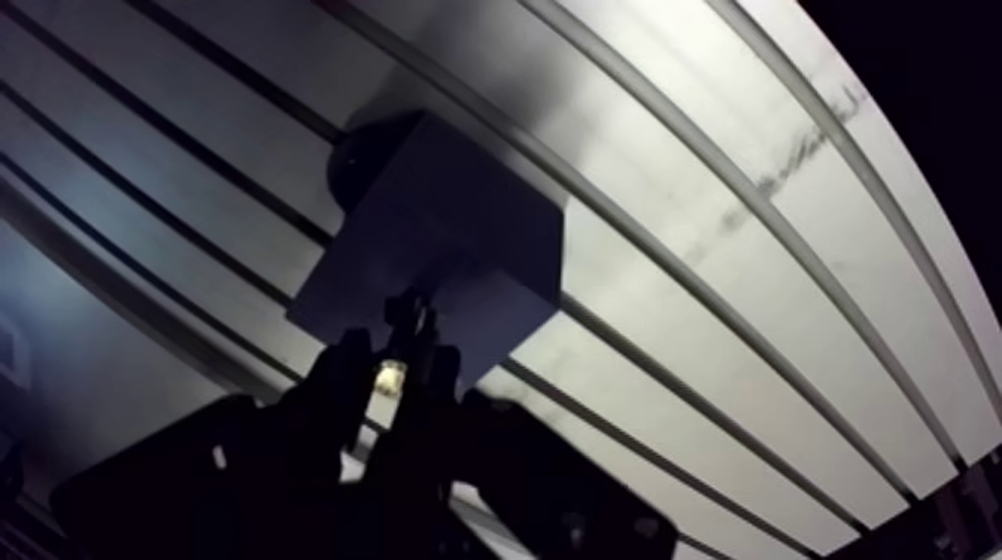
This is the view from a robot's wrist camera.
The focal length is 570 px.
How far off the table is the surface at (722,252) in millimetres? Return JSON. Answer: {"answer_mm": 0}
